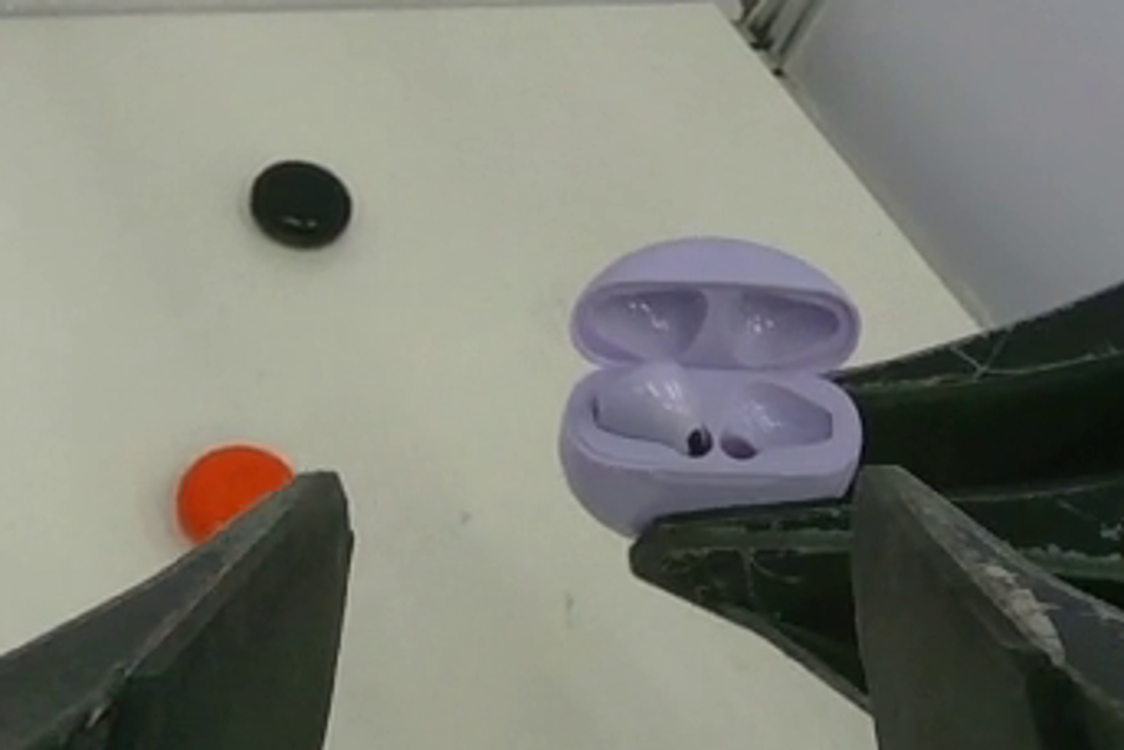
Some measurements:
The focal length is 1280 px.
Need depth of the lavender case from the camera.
roughly 20.4cm
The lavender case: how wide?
roughly 4.1cm
